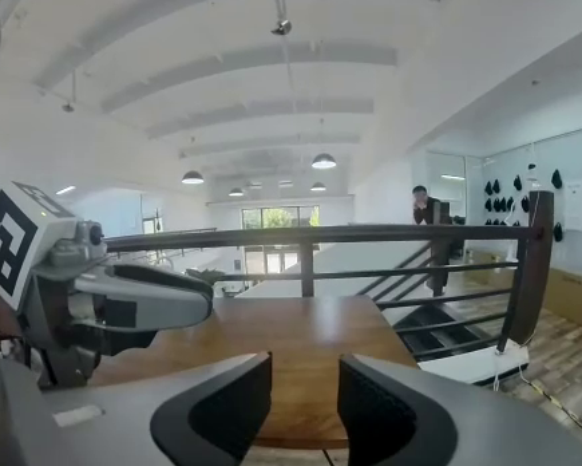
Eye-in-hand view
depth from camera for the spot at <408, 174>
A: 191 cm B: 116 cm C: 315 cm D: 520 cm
C
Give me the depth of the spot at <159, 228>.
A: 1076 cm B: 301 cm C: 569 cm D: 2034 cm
C
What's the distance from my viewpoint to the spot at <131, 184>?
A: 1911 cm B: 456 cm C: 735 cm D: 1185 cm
B
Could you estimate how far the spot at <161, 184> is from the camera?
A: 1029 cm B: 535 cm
B
